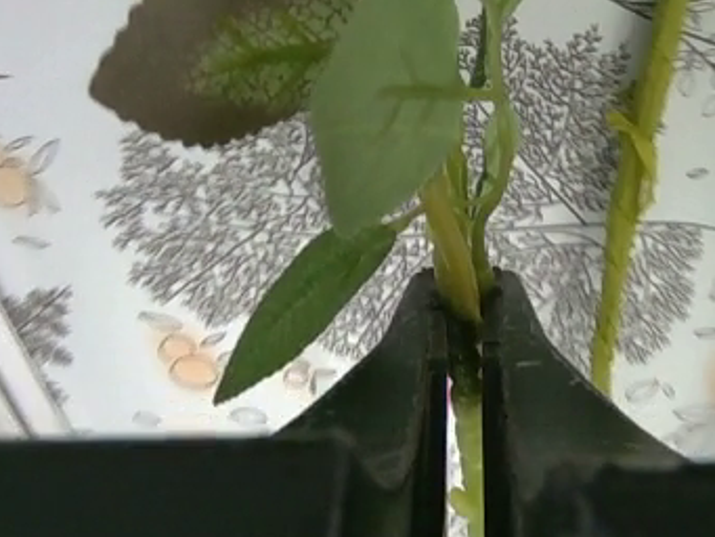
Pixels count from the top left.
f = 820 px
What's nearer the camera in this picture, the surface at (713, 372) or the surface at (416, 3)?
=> The surface at (416, 3)
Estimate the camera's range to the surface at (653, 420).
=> 20.1 cm
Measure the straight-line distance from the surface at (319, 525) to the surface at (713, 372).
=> 18.0 cm
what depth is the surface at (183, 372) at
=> 21.1 cm
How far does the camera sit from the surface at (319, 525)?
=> 3.5 cm
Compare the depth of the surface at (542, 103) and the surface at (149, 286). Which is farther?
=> The surface at (149, 286)
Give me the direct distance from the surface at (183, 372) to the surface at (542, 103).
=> 10.9 cm
